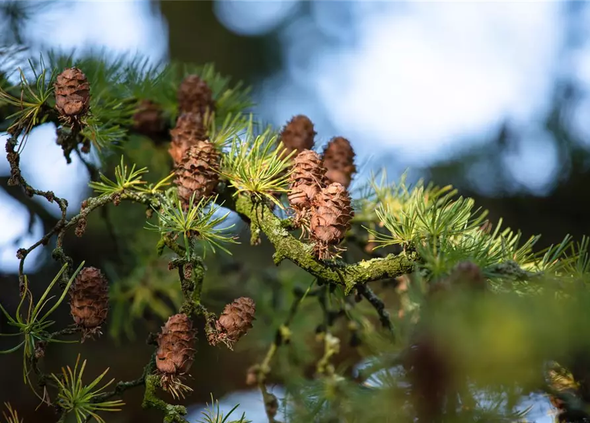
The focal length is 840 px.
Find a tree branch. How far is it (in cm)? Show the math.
Pixel: (314, 264)
Opposite edges: (235, 209), (411, 271)
Span in the image = sqrt((411 - 235)^2 + (271 - 209)^2) = 187 px
Physical span: about 8.2 cm
Distance = focal length * physical span / span in the image = 840 * 8.2 / 187 = 36.8 cm
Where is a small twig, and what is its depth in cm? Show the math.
Pixel: (376, 306)
Opposite edges: (362, 285), (392, 331)
Span in the image = sqrt((392 - 362)^2 + (331 - 285)^2) = 55 px
Physical span: about 2.8 cm
Distance = focal length * physical span / span in the image = 840 * 2.8 / 55 = 42.8 cm
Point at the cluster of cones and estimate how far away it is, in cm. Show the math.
Pixel: (319, 185)
Opposite edges: (306, 116), (331, 256)
Span in the image = sqrt((331 - 306)^2 + (256 - 116)^2) = 142 px
Physical span: about 6.3 cm
Distance = focal length * physical span / span in the image = 840 * 6.3 / 142 = 37.3 cm
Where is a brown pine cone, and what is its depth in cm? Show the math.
Pixel: (175, 352)
Opposite edges: (172, 394), (180, 313)
Span in the image = sqrt((180 - 172)^2 + (394 - 313)^2) = 81 px
Physical span: about 3.4 cm
Distance = focal length * physical span / span in the image = 840 * 3.4 / 81 = 35.3 cm
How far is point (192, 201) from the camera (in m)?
0.370
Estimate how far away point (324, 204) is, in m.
0.355
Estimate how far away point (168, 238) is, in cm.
37.0
